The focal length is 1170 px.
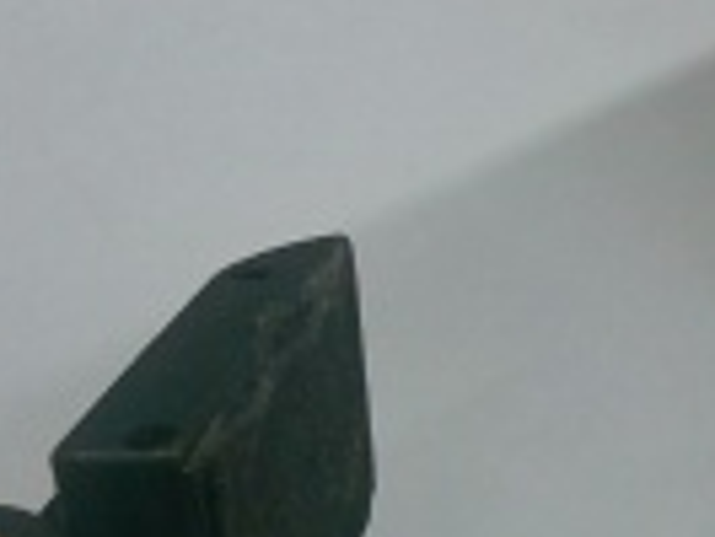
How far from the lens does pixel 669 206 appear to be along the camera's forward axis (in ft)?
0.748

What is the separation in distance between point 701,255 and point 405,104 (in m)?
0.072

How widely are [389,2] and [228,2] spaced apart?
0.117 ft

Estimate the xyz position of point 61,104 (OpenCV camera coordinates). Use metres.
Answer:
(-0.056, -0.032, 0.254)

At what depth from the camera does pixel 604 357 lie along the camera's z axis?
199 mm

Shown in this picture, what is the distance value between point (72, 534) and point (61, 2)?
0.221 metres

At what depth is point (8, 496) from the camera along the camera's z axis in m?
0.182

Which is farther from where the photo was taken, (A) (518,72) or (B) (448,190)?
(A) (518,72)

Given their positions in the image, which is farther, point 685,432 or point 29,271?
point 29,271

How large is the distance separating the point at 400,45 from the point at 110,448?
0.666ft

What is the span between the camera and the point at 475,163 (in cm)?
23.8

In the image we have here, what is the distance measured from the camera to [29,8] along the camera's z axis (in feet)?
0.919

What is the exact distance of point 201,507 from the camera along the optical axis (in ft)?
0.248

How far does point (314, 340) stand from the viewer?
0.311 feet

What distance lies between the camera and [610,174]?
0.236 m

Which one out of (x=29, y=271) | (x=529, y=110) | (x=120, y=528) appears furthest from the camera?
(x=529, y=110)

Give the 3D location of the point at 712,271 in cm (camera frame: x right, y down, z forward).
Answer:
(6.7, 0.0, 21.4)

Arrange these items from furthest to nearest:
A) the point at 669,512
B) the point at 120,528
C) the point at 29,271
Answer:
the point at 29,271 > the point at 669,512 > the point at 120,528

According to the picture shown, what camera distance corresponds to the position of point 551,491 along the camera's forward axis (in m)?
0.178

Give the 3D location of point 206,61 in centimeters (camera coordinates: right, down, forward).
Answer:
(-3.0, -4.3, 26.6)

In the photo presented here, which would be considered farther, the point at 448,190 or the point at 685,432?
the point at 448,190

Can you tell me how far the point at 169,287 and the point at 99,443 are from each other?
137 mm
